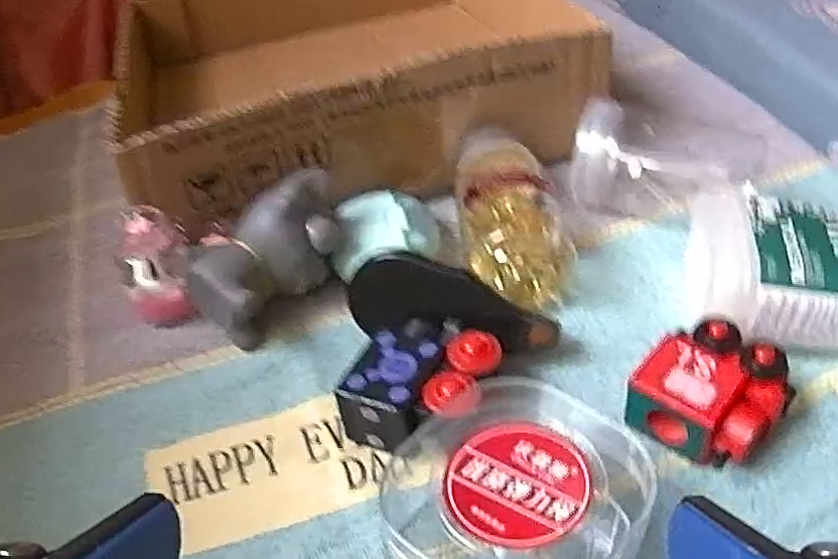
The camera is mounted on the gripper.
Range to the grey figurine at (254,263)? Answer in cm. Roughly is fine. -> 30 cm
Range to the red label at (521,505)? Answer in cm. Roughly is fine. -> 20 cm
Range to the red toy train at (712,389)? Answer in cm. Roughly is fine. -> 24 cm
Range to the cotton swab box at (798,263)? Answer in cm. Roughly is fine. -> 26 cm
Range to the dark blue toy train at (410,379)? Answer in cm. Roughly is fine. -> 26 cm
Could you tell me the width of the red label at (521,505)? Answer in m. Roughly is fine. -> 0.04 m
